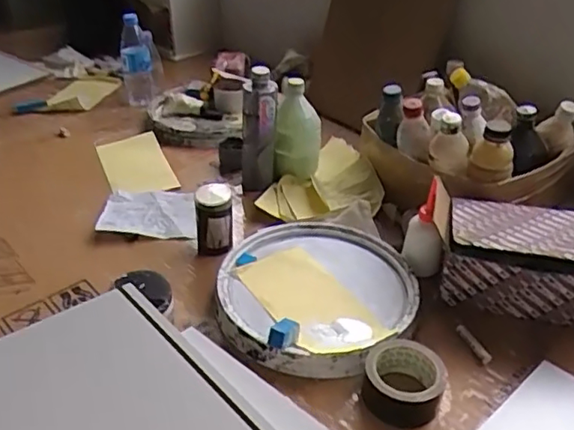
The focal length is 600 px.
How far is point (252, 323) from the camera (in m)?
0.863
